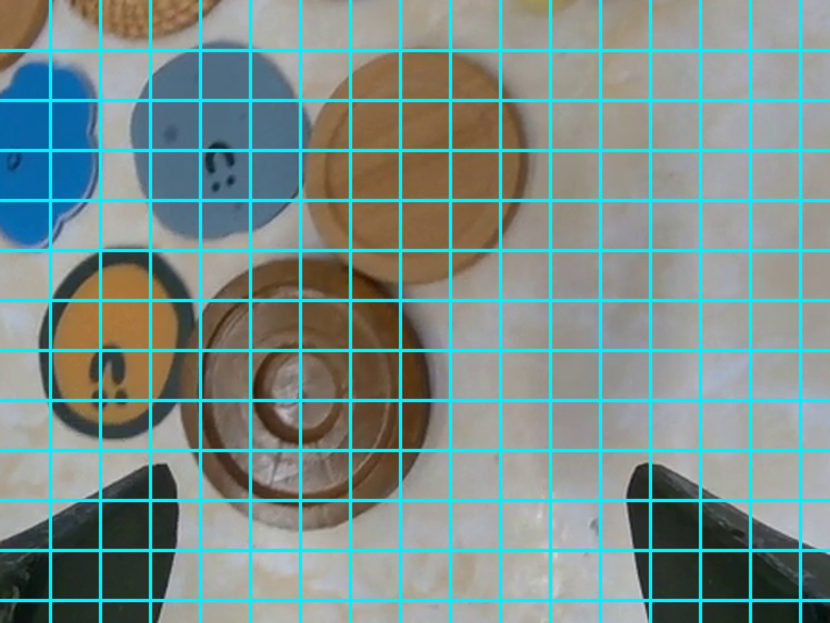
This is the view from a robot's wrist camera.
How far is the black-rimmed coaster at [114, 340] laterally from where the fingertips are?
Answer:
13.6 centimeters left
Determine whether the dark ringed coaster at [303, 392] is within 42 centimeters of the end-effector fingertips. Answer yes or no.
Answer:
Yes
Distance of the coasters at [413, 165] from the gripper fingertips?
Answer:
19.1 centimeters
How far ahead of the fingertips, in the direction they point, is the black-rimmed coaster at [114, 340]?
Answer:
16.7 centimeters
